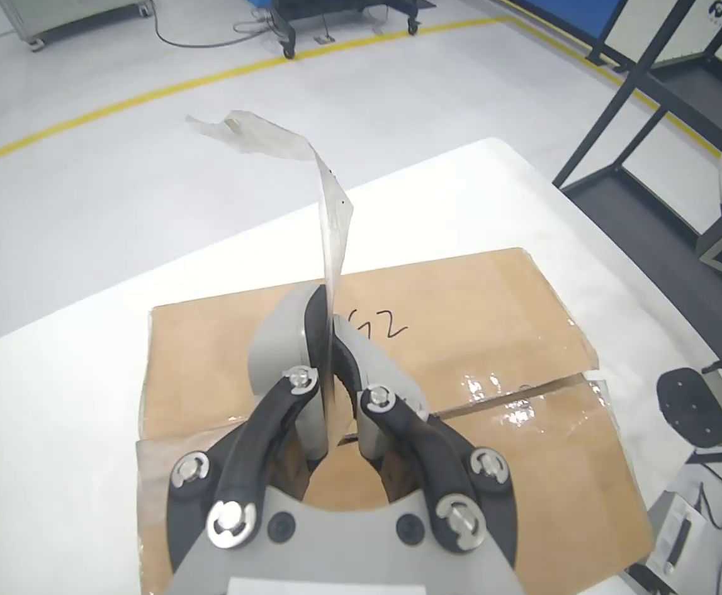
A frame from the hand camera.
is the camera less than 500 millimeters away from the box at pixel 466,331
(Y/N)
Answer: Y.
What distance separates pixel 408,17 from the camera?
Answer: 217.8 centimeters.
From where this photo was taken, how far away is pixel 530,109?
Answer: 183.7 centimeters.
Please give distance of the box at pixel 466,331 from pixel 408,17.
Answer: 283.3 centimeters.
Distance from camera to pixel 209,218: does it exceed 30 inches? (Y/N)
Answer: Y.
